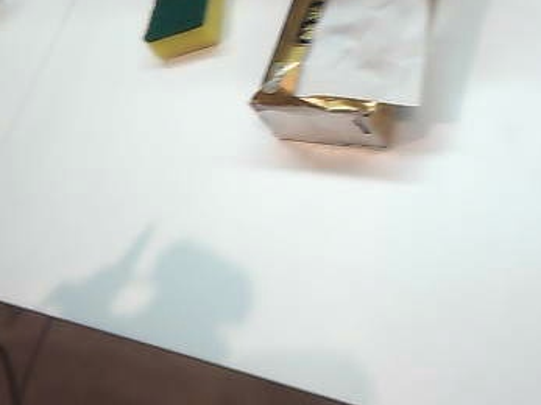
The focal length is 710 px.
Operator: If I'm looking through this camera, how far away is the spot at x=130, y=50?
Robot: Maybe 0.724 m.
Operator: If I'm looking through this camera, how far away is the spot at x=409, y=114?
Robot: Maybe 0.517 m.
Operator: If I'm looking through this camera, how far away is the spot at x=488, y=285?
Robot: Maybe 0.440 m.
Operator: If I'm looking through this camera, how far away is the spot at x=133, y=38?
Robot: Maybe 0.730 m.
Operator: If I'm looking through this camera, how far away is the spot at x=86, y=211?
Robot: Maybe 0.659 m.
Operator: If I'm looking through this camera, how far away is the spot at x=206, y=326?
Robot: Maybe 0.537 m.
